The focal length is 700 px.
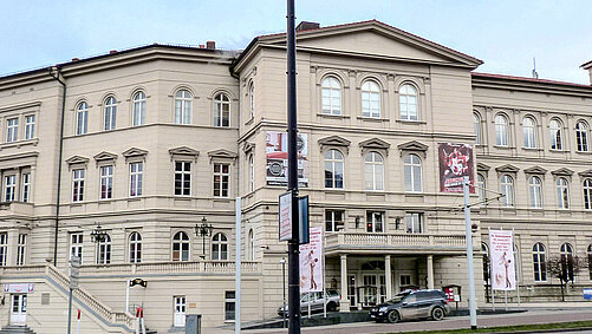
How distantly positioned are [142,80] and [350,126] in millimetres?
14872

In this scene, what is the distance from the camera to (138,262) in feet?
141

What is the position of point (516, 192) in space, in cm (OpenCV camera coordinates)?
(1739, 205, 5502)

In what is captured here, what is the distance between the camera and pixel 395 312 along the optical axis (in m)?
37.3

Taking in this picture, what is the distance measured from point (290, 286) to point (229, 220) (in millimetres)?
35279

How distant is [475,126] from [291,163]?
43910mm

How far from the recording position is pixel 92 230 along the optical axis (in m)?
48.1

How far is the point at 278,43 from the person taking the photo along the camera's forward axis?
46146 millimetres

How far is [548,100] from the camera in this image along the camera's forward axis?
57.2 meters

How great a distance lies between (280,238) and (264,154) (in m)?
30.8

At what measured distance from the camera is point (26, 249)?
48425 mm

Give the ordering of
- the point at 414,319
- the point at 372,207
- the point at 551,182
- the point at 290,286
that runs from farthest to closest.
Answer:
the point at 551,182 → the point at 372,207 → the point at 414,319 → the point at 290,286

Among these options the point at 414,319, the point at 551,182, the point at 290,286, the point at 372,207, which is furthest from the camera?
the point at 551,182

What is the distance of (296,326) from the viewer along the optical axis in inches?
510

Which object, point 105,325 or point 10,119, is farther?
point 10,119

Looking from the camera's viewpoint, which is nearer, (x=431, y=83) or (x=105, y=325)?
(x=105, y=325)

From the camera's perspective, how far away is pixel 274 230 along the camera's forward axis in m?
43.4

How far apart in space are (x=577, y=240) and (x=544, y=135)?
8.78m

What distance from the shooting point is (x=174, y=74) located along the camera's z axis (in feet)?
160

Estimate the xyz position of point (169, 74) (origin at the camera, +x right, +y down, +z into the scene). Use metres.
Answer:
(-8.77, -6.39, 48.65)

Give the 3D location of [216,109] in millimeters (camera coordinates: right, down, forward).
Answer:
(-5624, -4110, 49769)

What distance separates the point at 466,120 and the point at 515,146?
27.2 ft

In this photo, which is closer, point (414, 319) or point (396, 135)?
point (414, 319)
